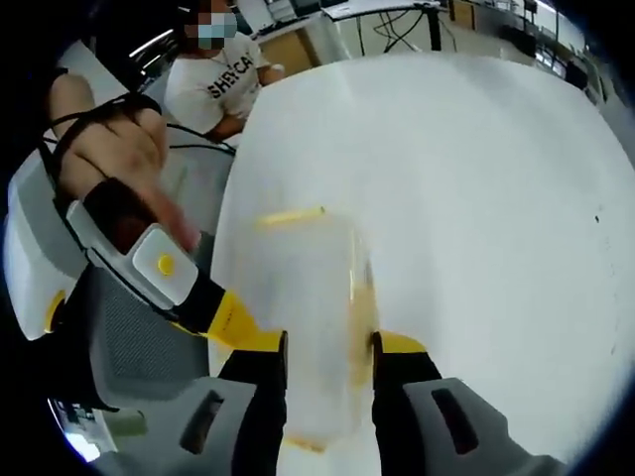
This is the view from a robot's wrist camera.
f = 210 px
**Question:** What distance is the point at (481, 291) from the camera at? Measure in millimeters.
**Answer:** ~154 millimeters.

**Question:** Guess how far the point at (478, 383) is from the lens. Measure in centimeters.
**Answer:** ~12.2 centimeters.

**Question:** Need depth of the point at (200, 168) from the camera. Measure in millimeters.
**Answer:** ~304 millimeters.

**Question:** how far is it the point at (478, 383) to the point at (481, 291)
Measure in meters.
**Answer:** ~0.092 meters.

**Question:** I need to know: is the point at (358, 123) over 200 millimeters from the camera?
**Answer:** Yes.

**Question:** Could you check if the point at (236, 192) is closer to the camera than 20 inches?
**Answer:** Yes.

